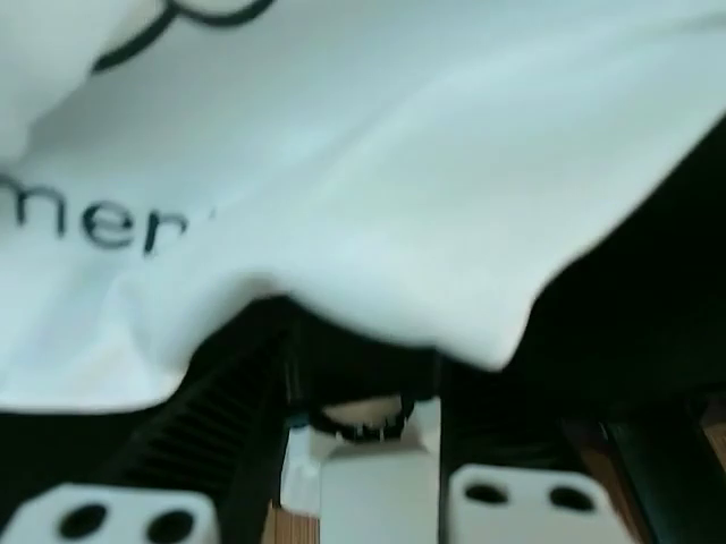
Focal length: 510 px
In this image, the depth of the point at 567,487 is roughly 0.097 metres.
